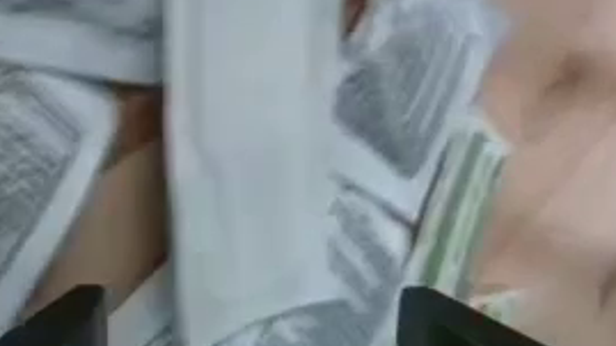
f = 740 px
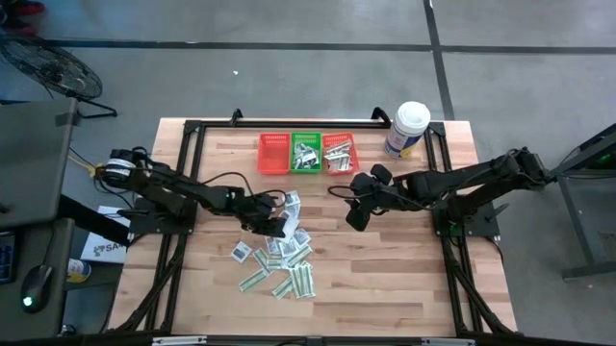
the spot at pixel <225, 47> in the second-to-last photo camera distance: 4.6 in
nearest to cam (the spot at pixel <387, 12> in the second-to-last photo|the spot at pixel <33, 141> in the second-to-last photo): The spot at pixel <33, 141> in the second-to-last photo
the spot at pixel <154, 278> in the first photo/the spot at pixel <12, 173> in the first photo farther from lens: The spot at pixel <154, 278> in the first photo
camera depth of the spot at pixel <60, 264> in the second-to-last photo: 4.1 in
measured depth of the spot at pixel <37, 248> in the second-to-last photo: 4.0 in
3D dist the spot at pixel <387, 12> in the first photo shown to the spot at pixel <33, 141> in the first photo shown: 2.9 in
